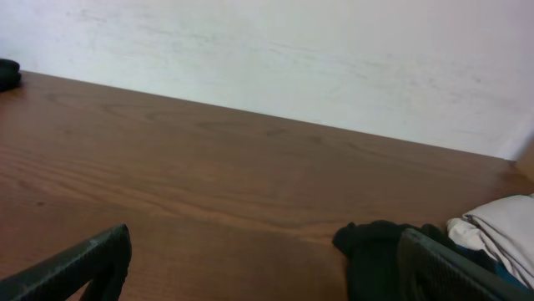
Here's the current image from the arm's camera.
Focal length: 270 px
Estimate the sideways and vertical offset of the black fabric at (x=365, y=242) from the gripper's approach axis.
Right 11.8cm, down 16.0cm.
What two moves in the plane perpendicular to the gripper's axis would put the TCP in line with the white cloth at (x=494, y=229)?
Right 27.4cm, down 15.0cm.
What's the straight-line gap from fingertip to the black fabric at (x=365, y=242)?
Roughly 26.4cm.
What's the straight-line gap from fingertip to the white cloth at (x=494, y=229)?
Roughly 36.2cm.
